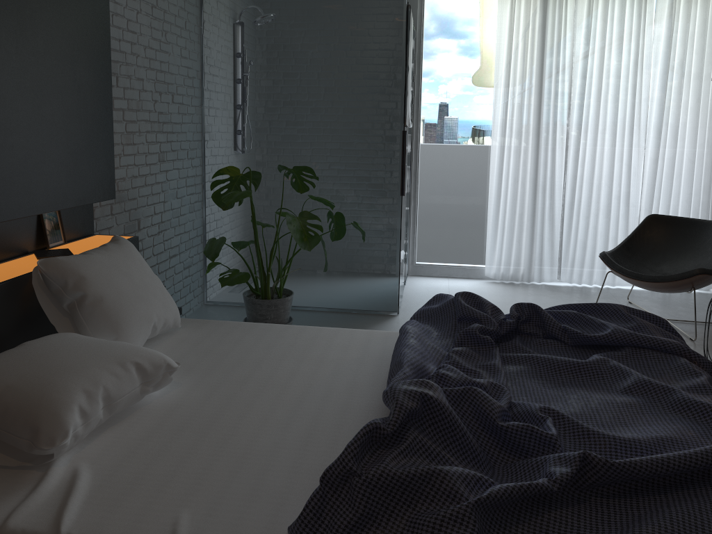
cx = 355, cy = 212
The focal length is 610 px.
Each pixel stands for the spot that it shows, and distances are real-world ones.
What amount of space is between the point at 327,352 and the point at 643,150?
12.3 ft

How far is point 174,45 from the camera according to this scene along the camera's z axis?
3.79 metres

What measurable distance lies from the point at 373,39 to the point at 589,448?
3.11 meters

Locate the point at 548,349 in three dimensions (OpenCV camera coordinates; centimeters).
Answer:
(66, 47, 211)

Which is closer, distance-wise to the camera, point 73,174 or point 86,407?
point 86,407

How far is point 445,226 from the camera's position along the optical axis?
5395 millimetres

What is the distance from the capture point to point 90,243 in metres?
2.59

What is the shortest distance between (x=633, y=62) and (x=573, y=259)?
5.43ft

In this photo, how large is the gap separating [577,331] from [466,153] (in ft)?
11.0

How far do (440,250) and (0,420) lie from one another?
13.9 ft

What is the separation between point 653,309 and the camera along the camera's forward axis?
454 centimetres

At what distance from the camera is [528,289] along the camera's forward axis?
5030mm

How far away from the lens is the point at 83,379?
1638 millimetres

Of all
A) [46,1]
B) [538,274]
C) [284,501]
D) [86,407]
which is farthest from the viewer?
[538,274]

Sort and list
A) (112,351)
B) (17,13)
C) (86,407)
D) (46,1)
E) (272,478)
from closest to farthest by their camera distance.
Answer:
(272,478) < (86,407) < (112,351) < (17,13) < (46,1)

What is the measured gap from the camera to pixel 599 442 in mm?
1492

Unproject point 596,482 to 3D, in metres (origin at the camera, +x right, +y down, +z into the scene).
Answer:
(0.51, 0.58, 1.31)

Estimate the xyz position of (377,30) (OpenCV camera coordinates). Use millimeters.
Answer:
(139, -1190, 4033)

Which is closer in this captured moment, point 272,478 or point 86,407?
point 272,478

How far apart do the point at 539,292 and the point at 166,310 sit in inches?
134

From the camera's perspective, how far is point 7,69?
6.80 feet

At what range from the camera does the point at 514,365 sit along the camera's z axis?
1981mm

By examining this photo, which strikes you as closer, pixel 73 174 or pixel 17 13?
pixel 17 13
